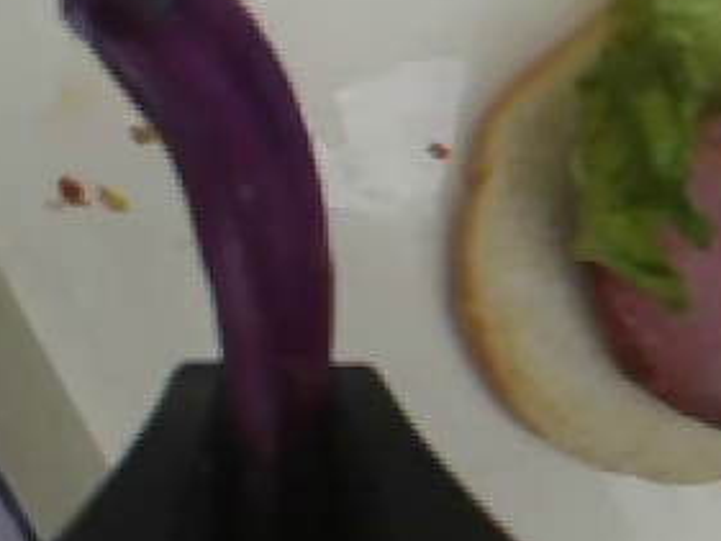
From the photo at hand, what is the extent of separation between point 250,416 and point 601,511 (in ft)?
0.486

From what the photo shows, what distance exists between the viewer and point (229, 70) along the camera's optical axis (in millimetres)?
101

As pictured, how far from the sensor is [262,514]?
0.358 feet

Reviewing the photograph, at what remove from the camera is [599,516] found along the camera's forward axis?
0.245 metres

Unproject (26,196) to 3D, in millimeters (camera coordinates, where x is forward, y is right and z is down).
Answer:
(207, -56, -12)

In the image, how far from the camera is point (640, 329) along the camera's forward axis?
0.204 meters

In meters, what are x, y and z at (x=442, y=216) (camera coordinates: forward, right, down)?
(0.218, 0.014, -0.009)

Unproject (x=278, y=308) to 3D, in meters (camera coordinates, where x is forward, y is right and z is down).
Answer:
(0.108, -0.007, 0.003)

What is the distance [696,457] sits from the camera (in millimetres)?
227

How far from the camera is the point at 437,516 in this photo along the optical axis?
89 millimetres

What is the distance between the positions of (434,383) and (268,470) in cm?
12.2

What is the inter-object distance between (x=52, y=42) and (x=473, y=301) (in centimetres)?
8.2

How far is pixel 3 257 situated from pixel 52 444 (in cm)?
3.3

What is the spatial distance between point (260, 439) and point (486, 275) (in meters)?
0.105

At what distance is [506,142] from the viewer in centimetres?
20.2

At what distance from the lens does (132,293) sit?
21.6 cm

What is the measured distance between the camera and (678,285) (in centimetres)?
18.2

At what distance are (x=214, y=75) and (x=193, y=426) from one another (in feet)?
0.093
